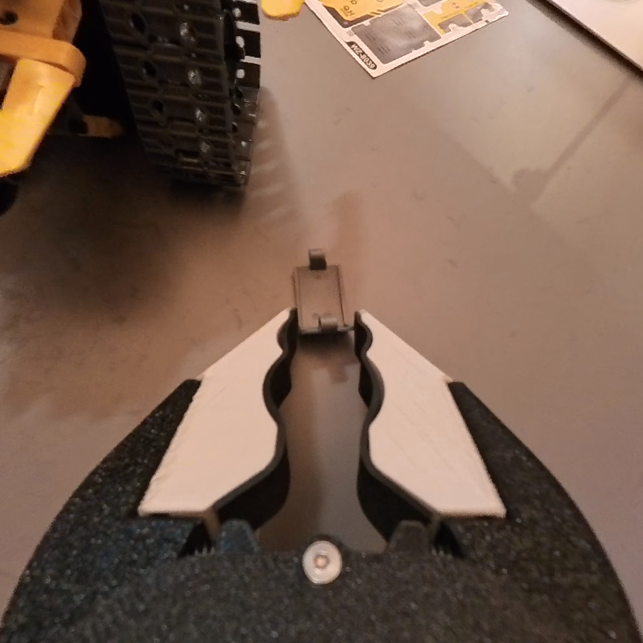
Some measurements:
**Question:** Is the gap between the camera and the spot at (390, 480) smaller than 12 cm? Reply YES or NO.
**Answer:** YES.

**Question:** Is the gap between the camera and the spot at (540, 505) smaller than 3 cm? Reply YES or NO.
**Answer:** NO.

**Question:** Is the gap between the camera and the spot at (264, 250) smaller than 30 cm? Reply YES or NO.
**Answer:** YES.

